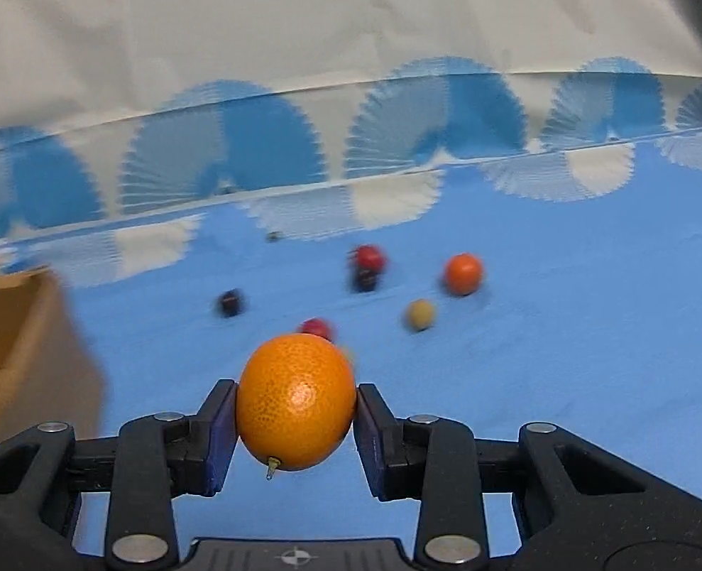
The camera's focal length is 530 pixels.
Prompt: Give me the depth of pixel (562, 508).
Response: around 6.7 centimetres

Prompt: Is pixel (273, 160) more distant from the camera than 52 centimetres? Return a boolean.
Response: true

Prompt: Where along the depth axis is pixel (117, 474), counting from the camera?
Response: around 7.3 centimetres

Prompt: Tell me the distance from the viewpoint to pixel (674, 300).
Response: around 45.7 centimetres

